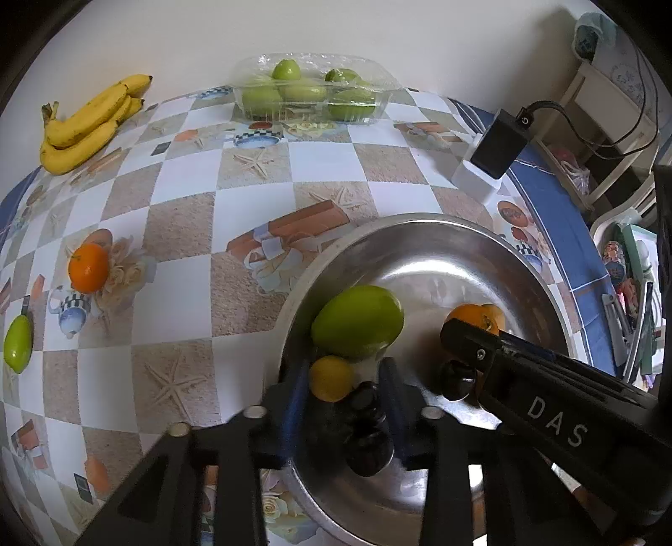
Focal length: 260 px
<question>Is the spot at <479, 149> nearer to the camera than the dark fruit seen at <367, 445>, or the other way round?</question>
<answer>The dark fruit seen at <367, 445></answer>
<question>How far is the yellow lemon seen at <331, 378> from where the picture was taken? Report lengths in cm.</question>
<answer>13.0 cm</answer>
<question>Does the camera see the spot at <402, 209> from a shorter distance than the spot at <212, 442>?</question>
<answer>No</answer>
<question>Who's closer to the camera, the spot at <295, 504> or the spot at <462, 257>?</question>
<answer>The spot at <295, 504></answer>
<question>Between the spot at <418, 330> and the spot at <229, 369>, which is at greater depth?</question>
<answer>The spot at <418, 330></answer>
<question>Could you tell me how far apart the spot at <479, 149> and the dark fruit seen at <367, 445> really are? Report lengths in cm.</question>
<answer>26.3 cm</answer>
<question>Based on this photo, what's the distance between the yellow lemon seen at <331, 378> and the spot at <418, 330>? Report lengths in cm.</question>
<answer>7.1 cm</answer>
<question>Say how far the spot at <462, 257> is from the spot at <295, 504>. Report lengths in cm.</question>
<answer>20.8 cm</answer>
